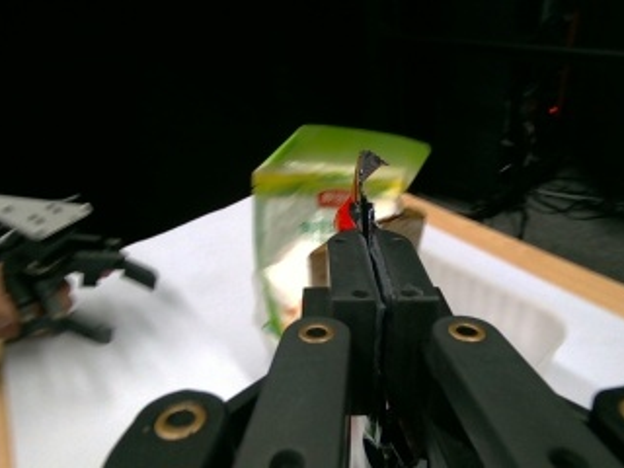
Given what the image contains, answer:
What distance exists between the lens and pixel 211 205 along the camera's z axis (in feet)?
4.686

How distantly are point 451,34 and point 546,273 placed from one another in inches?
52.00

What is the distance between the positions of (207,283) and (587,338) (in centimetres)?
41.4

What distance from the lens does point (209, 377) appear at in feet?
1.336

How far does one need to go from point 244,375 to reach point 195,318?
106 mm

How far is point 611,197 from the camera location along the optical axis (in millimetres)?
1576

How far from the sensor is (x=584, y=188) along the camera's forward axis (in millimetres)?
1804

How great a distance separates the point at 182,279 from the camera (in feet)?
1.765

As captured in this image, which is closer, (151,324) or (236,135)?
(151,324)

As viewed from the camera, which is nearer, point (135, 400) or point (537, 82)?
point (135, 400)

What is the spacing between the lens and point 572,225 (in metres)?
1.645

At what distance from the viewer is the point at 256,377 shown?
40.0 centimetres

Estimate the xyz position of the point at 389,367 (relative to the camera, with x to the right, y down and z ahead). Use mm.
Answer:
(14, 25, 78)

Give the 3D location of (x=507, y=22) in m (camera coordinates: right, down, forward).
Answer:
(0.663, -0.717, 1.397)

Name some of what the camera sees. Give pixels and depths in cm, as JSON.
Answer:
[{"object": "green bag", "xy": [309, 213], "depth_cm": 37.1}]

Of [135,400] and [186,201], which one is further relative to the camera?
[186,201]

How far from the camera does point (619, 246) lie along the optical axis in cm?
150.5

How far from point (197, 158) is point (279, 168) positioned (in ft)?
3.491
